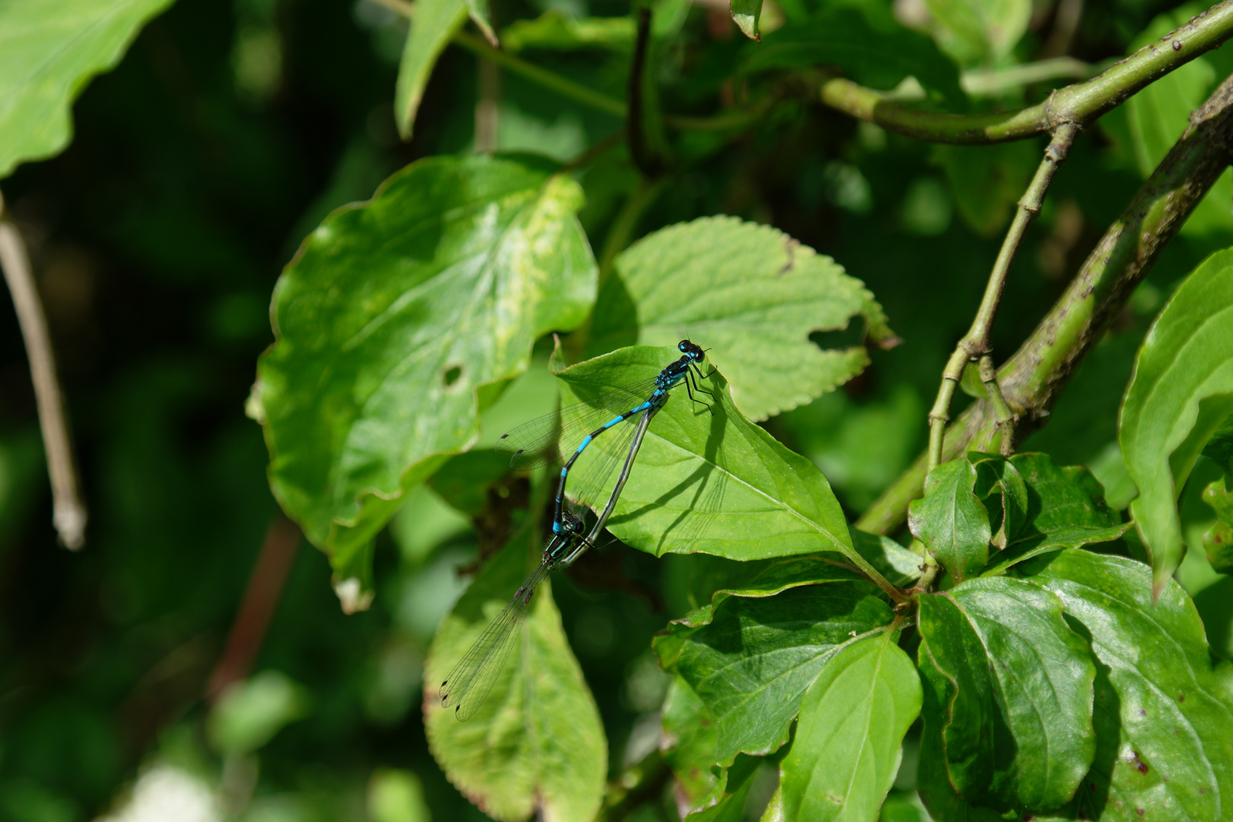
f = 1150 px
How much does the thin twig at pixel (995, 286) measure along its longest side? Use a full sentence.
Taking its longest dimension, the thin twig at pixel (995, 286) measures about 4.2 centimeters.
